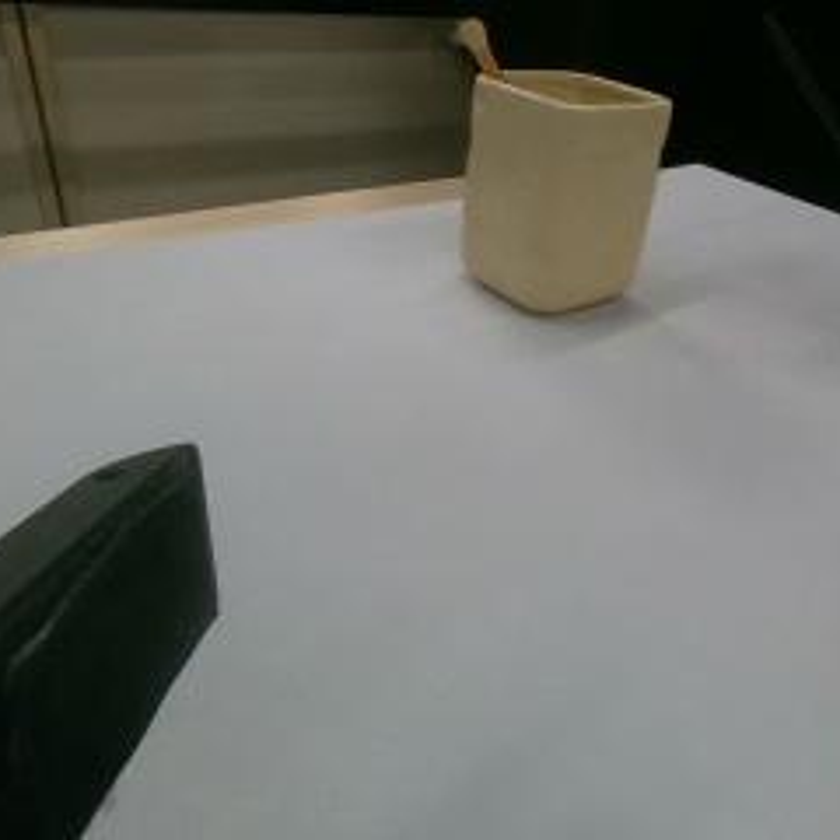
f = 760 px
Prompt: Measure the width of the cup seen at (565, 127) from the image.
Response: Roughly 9.8 cm

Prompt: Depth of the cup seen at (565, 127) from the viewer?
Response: Roughly 35.1 cm

